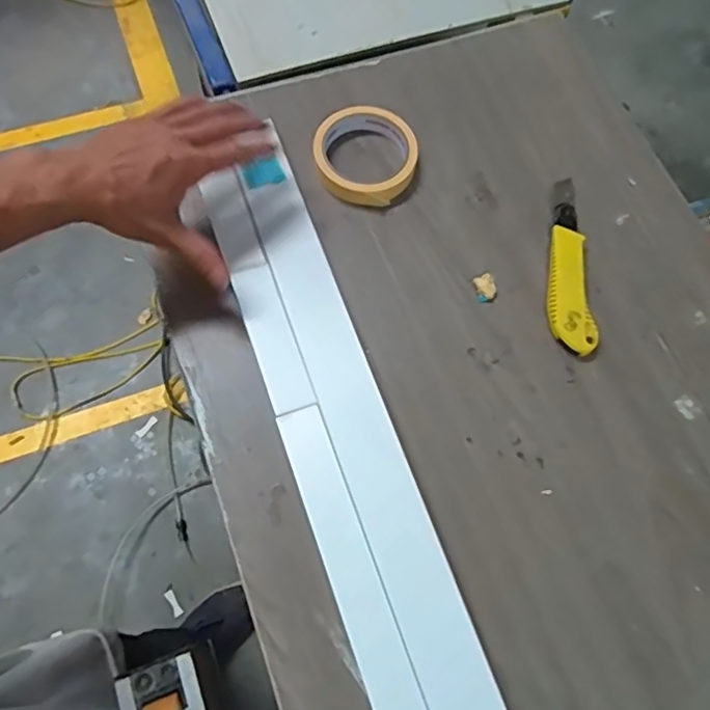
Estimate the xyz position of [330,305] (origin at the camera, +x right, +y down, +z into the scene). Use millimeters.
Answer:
(-21, -42, 516)

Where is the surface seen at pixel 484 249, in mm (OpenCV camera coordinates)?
(118, -96, 558)

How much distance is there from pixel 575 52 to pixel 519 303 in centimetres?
32.2

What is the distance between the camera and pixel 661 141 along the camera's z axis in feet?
5.787

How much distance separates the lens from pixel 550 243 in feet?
1.810

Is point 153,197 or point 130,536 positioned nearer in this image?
point 153,197

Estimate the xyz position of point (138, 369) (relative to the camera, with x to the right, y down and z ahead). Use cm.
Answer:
(-51.3, 3.3, 145.0)

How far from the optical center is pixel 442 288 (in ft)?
1.767

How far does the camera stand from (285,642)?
0.433 metres

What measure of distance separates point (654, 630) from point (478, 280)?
0.991 feet

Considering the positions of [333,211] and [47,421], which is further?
[47,421]

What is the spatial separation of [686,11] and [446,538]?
2.220 metres

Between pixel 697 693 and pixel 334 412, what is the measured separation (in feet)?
1.061

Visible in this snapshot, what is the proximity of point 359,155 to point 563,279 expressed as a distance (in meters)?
0.226

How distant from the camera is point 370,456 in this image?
477 millimetres

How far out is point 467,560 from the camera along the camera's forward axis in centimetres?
44.9

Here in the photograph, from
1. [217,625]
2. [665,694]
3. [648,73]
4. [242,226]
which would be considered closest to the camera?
[665,694]

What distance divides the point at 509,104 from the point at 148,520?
3.659 ft

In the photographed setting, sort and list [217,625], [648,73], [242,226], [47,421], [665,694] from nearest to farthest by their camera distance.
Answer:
[665,694] < [242,226] < [217,625] < [47,421] < [648,73]

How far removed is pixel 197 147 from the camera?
0.461 metres

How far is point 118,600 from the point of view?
126.6 cm

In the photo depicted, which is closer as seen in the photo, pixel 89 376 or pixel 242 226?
pixel 242 226

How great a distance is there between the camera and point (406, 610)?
43.6 cm
